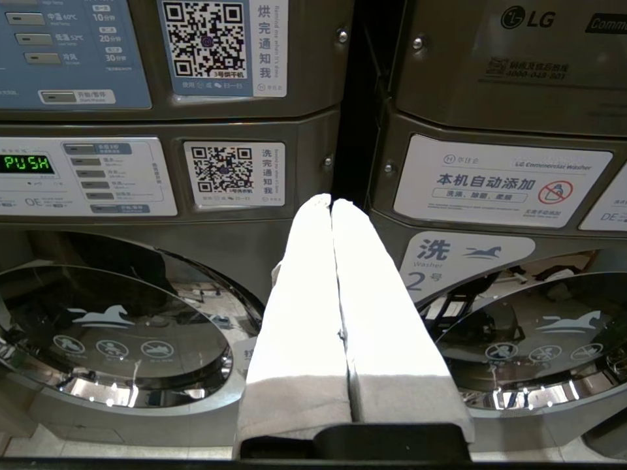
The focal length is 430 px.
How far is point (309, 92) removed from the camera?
385mm

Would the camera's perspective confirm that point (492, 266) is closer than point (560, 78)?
No

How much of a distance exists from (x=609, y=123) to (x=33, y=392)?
3.424 feet

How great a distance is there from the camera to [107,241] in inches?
20.08

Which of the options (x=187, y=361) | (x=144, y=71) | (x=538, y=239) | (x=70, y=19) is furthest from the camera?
(x=187, y=361)

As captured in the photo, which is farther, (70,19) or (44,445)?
(44,445)

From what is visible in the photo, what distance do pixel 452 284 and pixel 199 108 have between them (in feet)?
1.31

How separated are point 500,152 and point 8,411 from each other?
1.18m

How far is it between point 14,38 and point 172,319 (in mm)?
428

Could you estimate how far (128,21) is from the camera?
12.51 inches

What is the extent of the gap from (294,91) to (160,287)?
0.33 m

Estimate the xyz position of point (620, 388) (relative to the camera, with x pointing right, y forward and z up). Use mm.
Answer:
(593, 850, -298)

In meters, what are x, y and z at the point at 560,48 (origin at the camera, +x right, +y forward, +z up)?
(0.194, 0.347, 0.147)

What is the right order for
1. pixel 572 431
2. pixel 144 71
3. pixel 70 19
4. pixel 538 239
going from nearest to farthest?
pixel 70 19 → pixel 144 71 → pixel 538 239 → pixel 572 431

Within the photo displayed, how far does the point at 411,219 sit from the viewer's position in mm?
500

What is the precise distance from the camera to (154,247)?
51.6 centimetres

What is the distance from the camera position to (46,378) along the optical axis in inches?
30.54

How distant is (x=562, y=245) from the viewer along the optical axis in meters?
0.52

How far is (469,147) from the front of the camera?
1.384ft

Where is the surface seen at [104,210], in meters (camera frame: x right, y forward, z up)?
(-0.228, 0.459, 0.027)

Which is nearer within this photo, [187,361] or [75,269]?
[75,269]

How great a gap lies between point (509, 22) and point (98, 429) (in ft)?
3.73

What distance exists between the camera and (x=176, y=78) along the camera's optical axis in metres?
0.36
